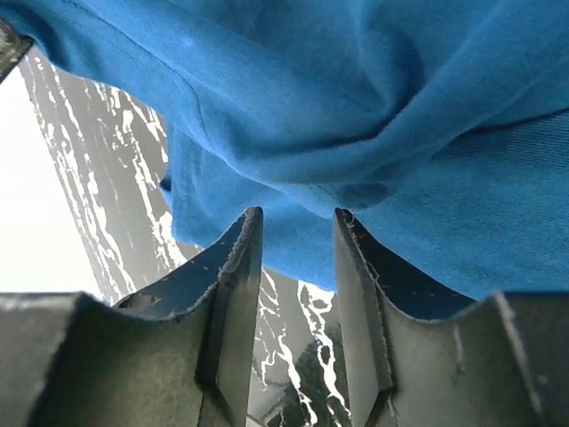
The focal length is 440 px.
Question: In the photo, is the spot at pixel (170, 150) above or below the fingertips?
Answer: above

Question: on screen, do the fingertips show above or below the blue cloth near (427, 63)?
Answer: below

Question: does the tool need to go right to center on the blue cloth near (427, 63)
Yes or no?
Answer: yes

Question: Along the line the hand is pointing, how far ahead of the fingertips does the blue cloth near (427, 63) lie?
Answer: 0.6 in

